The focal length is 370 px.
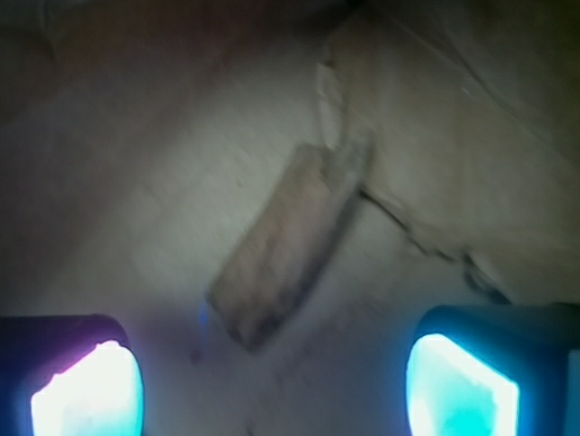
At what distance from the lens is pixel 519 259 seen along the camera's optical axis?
0.117m

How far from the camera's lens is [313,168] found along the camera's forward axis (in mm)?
97

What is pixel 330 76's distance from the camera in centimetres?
11.9

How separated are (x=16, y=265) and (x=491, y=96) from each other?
0.159m

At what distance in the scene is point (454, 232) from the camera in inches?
4.63

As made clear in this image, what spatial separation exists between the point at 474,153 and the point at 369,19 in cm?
5.6

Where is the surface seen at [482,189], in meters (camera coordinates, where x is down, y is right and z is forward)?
(-0.009, 0.061, 0.120)

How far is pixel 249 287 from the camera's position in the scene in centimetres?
9.8

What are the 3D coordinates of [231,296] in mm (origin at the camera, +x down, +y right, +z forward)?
(21, -16, 100)

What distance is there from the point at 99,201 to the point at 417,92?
10.7cm

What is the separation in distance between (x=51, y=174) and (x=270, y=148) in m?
0.066

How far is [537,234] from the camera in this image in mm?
119

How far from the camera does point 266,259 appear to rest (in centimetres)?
9.7

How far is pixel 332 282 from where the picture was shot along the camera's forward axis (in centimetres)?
11.5

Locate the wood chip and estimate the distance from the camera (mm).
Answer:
(294,242), 95 mm
